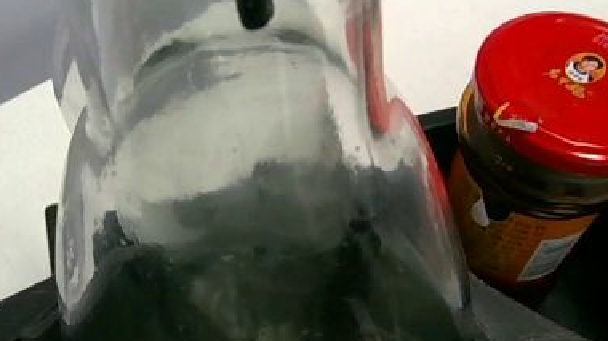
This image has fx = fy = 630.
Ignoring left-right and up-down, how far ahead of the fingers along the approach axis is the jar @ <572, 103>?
Approx. 0.06 m

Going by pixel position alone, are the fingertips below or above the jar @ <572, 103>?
Below

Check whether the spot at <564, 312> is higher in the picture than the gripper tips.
No

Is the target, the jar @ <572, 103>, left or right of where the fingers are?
Right

